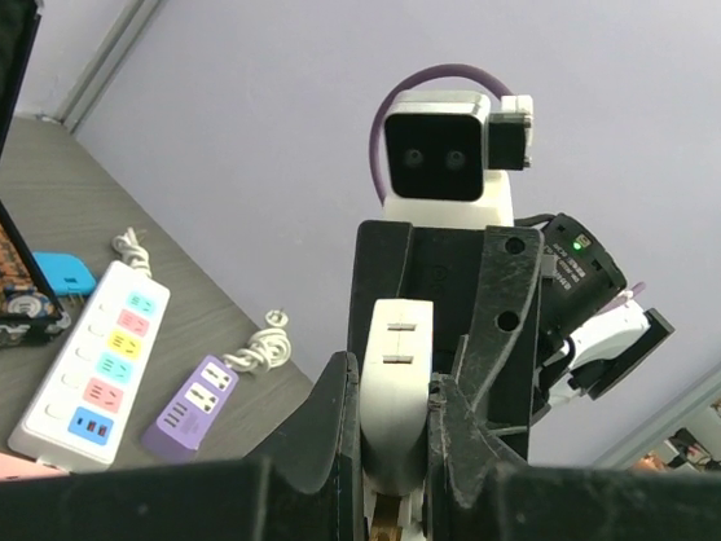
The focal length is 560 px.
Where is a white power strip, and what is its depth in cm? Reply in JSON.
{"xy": [67, 434], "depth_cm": 47.3}
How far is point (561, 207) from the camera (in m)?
0.810
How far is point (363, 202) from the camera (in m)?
0.876
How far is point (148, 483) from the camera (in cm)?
3.4
